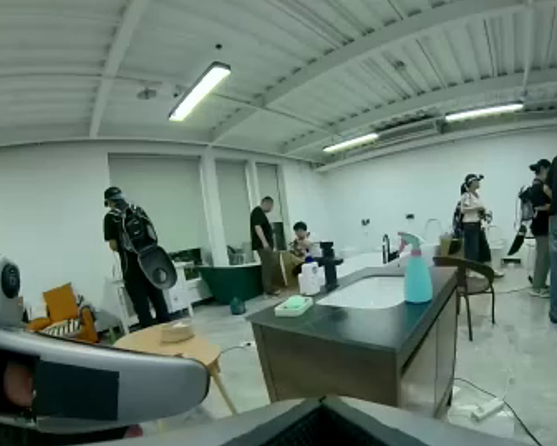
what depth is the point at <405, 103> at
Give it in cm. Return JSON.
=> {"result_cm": 353.7}
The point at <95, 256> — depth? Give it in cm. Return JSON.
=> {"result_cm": 315.9}
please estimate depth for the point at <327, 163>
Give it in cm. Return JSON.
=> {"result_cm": 569.4}
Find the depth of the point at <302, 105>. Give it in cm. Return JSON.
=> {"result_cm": 372.5}
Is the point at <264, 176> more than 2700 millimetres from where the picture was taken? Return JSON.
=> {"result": true}
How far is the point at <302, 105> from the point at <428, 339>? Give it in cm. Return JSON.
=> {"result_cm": 380.4}
